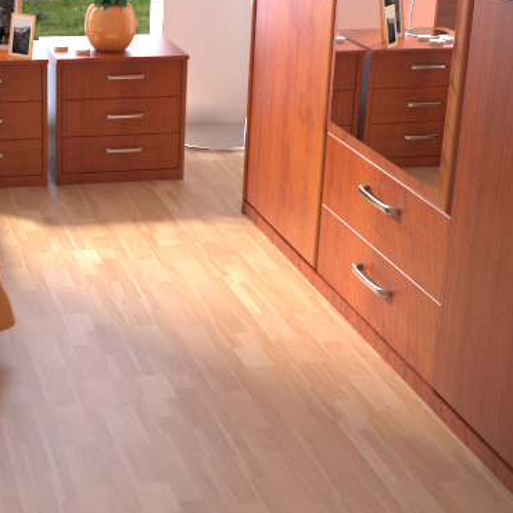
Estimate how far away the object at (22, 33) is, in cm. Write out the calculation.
Edges: (23, 14), (19, 56)
True size ~ 13.4 cm
Apparent size = sqrt((23 - 19)**2 + (56 - 14)**2) = 42 px
Focal length ~ 1230 px
Depth = focal length * true size / apparent size = 1230 * 13.4 / 42 = 392.4 cm
